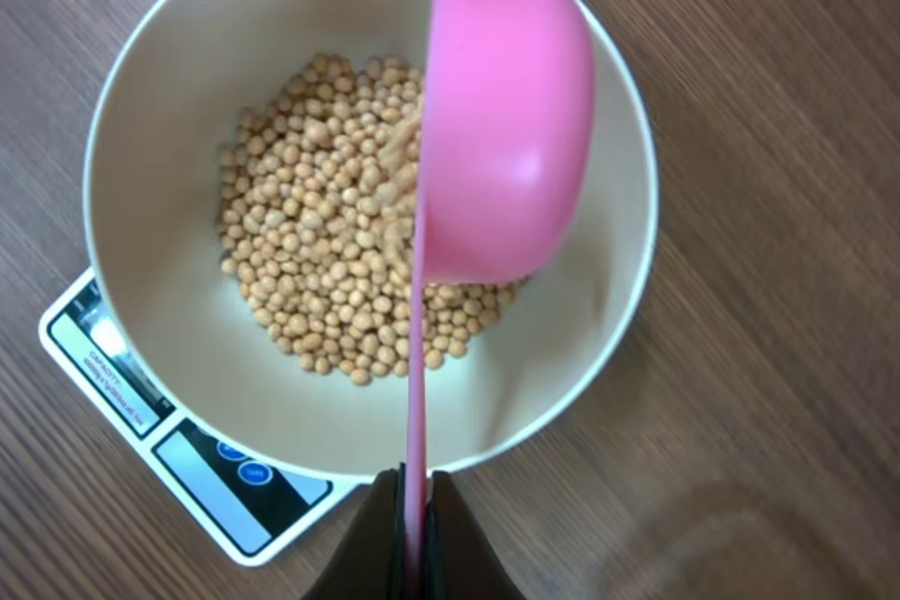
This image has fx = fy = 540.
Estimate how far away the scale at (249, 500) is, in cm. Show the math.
True span ~ 15.2 cm
Opposite edges: (43, 317), (304, 530)
Span in pixels = sqrt((304 - 43)**2 + (530 - 317)**2) = 337 px
Depth = focal length * true span / span in pixels = 540 * 15.2 / 337 = 24.4 cm
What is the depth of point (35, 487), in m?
0.258
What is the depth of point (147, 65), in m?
0.162
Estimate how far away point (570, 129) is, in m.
0.102
